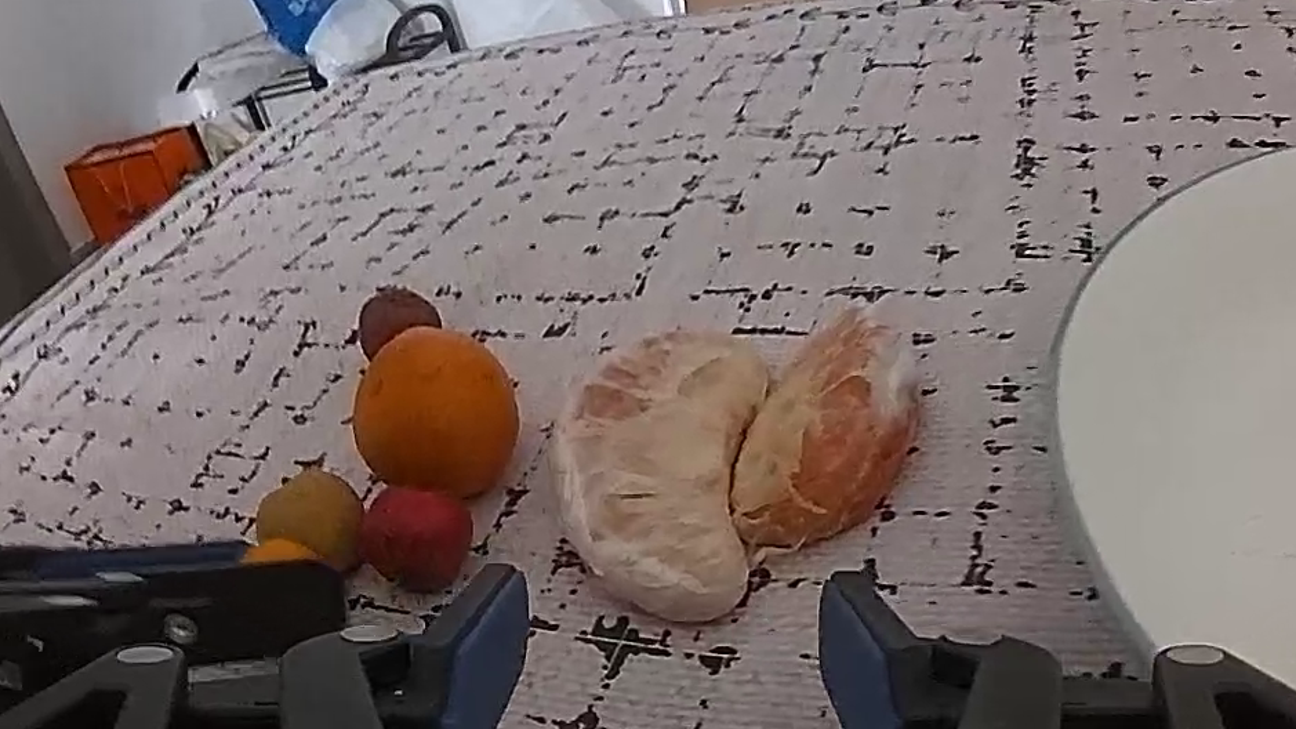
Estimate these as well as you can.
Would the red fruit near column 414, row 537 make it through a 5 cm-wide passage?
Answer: Yes
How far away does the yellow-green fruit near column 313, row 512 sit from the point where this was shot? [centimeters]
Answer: 22.0 cm
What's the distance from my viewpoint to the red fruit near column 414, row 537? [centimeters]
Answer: 21.1 cm
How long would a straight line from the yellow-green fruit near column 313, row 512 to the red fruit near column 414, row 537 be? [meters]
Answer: 0.028 m
